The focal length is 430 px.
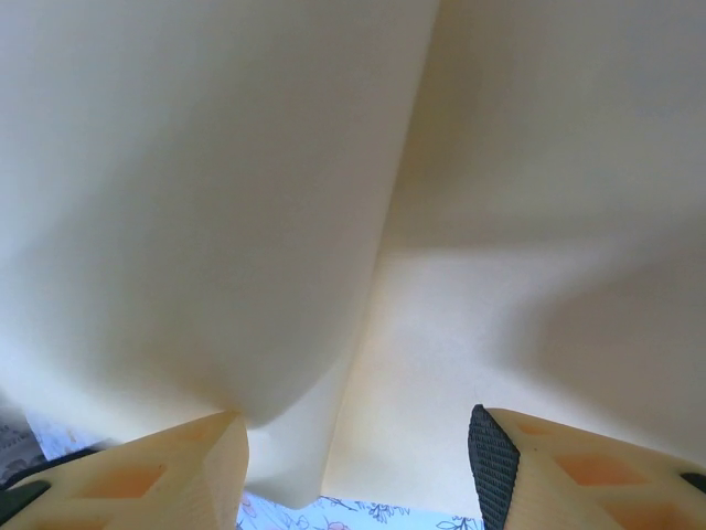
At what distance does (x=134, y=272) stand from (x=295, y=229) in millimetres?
48

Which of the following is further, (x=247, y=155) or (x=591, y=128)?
(x=247, y=155)

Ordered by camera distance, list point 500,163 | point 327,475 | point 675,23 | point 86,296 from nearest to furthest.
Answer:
point 675,23 → point 500,163 → point 86,296 → point 327,475

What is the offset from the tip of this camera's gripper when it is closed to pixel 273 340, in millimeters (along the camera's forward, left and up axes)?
(27, 24, 14)

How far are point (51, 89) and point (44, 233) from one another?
0.128 feet

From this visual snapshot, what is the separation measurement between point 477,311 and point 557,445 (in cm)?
4.1

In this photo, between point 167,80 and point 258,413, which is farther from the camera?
point 258,413

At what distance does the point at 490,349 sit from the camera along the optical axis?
0.357 feet

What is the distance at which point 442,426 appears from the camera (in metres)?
0.13

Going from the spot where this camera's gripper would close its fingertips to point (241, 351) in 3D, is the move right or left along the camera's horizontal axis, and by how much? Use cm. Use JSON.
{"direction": "left", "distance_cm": 3.3}

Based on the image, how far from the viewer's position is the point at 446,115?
9.5 cm

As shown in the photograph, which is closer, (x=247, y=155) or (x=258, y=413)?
(x=247, y=155)

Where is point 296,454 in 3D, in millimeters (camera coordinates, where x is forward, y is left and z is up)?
(141, 20, -62)

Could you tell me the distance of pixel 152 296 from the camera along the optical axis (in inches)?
4.69

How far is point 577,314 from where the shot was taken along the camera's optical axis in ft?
0.30

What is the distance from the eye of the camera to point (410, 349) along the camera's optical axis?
0.408 feet

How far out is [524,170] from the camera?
0.09 m

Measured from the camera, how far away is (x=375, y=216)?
0.11 m

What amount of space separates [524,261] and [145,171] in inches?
3.77

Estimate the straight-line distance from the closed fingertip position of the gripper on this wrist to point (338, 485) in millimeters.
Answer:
95

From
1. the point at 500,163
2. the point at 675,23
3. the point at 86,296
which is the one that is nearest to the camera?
the point at 675,23

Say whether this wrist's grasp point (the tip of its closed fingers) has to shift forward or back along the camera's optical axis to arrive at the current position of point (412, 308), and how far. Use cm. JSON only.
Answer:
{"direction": "forward", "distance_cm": 2.6}

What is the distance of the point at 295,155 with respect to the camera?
10.2cm

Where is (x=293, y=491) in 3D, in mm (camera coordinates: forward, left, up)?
(156, 23, -83)

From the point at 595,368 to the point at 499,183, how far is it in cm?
4.6

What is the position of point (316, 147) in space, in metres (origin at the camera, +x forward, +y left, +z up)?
(0.101, 0.009, 0.028)

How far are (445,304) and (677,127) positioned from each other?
0.200ft
